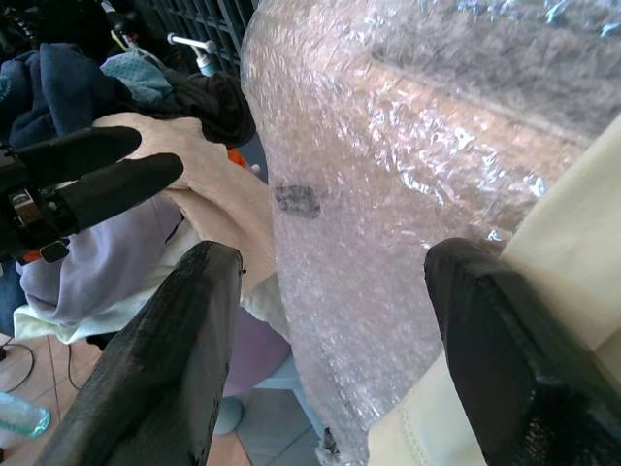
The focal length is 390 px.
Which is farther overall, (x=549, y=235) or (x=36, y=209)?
(x=36, y=209)

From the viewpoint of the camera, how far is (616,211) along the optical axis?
2.66 inches

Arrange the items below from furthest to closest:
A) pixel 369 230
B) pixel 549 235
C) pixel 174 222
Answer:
pixel 174 222 > pixel 369 230 > pixel 549 235

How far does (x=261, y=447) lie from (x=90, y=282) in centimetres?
71.5

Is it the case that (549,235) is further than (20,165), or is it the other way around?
(20,165)

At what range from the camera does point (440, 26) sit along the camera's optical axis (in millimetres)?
101

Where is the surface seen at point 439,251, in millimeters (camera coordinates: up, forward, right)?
(-6, 94, 31)

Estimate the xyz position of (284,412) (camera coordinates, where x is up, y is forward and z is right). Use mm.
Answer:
(-421, 897, -57)

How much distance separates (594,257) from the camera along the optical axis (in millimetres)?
70

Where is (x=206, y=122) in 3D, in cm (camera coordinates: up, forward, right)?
(14.0, 53.0, -13.9)

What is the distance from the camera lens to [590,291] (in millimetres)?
71

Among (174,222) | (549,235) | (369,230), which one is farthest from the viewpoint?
(174,222)

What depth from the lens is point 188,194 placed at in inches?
14.74

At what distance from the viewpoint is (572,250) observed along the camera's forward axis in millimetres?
73

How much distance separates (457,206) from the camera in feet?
0.338

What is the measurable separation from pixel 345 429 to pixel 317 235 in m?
0.172

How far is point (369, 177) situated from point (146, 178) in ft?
0.449

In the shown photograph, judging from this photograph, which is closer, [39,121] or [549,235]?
[549,235]

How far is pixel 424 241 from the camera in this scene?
4.77 inches

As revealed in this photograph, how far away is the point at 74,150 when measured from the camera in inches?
9.51

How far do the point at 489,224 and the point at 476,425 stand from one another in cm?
4.5

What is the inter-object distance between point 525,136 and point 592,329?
0.139 ft
